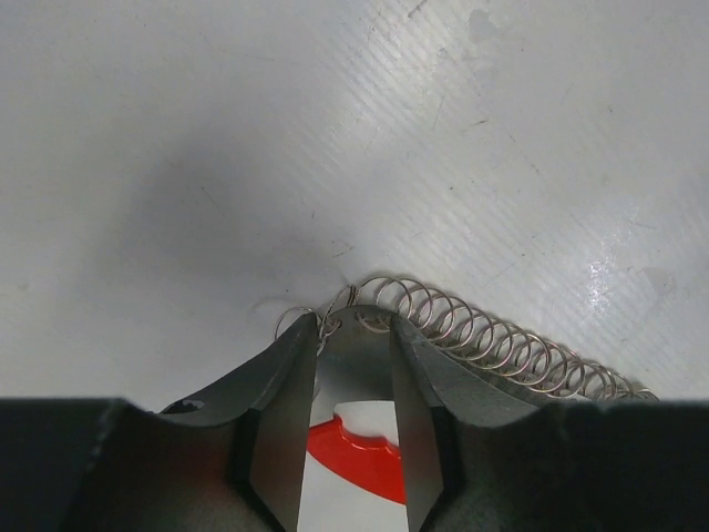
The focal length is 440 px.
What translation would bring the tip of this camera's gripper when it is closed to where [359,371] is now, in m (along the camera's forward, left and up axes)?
(0.035, -0.003, -0.025)

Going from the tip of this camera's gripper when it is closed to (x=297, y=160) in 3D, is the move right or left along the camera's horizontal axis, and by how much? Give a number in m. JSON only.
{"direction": "left", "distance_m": 0.019}

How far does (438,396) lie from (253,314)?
10.6cm

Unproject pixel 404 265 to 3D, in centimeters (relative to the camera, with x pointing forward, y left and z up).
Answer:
(17.0, -1.9, 0.3)

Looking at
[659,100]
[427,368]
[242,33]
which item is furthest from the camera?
[659,100]

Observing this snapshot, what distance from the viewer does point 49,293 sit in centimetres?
15.8

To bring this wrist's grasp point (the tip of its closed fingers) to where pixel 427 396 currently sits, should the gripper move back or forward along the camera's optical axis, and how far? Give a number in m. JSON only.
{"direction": "back", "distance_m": 0.070}

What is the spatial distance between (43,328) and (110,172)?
6.7cm

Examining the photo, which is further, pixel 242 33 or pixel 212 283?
pixel 212 283

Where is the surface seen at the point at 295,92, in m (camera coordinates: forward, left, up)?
(0.143, 0.020, 0.060)

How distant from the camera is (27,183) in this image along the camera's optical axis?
0.143 meters

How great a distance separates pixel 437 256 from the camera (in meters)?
0.170

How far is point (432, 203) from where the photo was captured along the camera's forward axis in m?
0.162

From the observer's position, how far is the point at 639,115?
0.521 feet

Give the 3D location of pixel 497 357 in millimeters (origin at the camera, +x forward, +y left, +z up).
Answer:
(189, -61, -37)

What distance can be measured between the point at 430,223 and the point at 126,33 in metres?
0.117

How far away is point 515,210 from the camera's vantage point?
6.56 inches

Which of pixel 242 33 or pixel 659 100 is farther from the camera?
pixel 659 100

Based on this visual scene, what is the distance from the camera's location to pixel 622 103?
0.513 ft

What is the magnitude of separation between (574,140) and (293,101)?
103 mm

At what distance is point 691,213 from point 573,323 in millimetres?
64

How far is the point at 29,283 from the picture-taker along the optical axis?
0.510 ft

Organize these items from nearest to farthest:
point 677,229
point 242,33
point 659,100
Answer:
point 242,33, point 659,100, point 677,229

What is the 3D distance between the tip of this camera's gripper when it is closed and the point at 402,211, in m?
0.046

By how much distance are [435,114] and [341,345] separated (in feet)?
0.312

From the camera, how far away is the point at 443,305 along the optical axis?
17.8 centimetres

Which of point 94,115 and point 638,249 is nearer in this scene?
point 94,115
